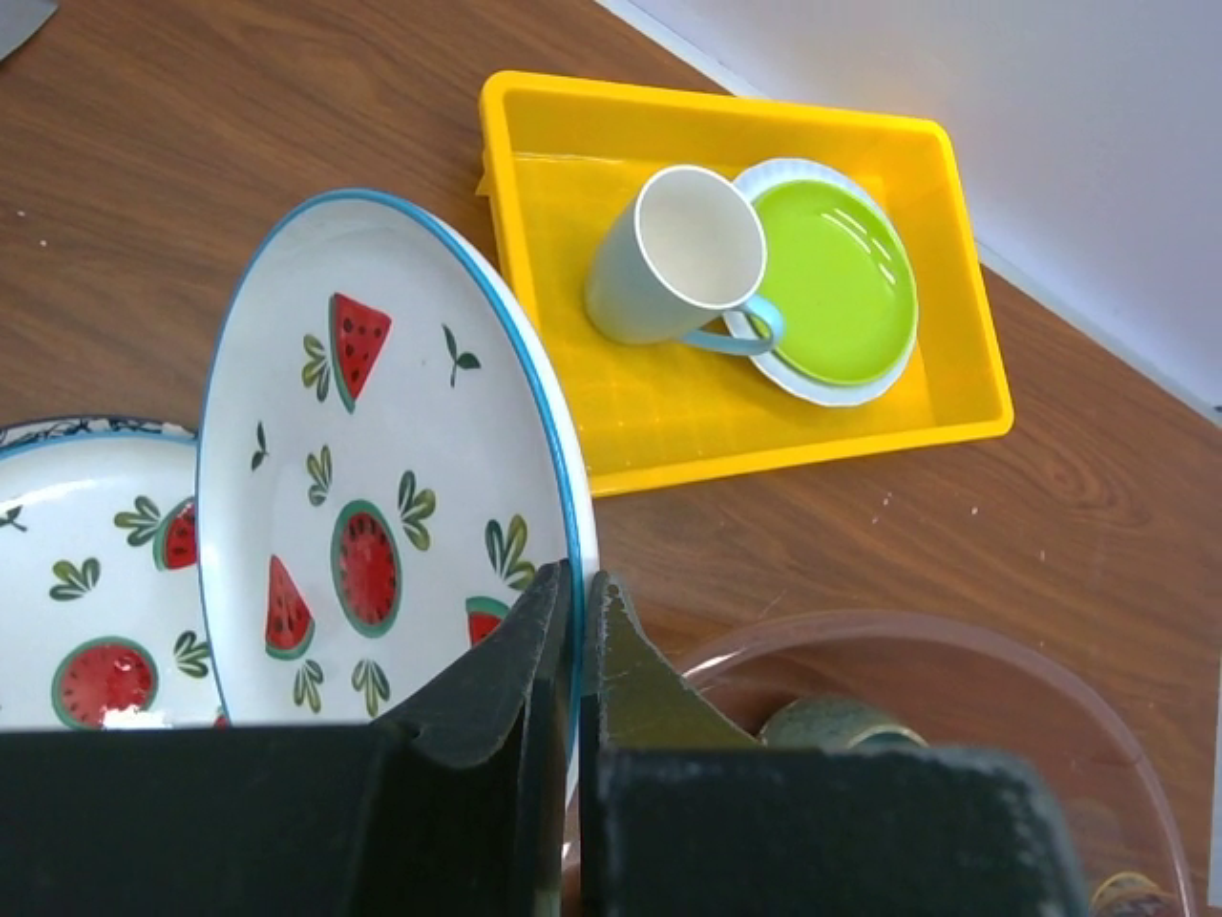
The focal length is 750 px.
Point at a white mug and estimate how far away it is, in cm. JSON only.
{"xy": [680, 258], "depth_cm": 43.8}
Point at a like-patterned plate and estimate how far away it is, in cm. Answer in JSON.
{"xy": [392, 472], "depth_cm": 19.0}
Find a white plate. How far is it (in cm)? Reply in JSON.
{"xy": [104, 644], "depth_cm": 32.4}
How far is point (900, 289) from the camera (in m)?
0.547
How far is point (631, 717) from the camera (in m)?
0.078
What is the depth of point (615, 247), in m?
0.411
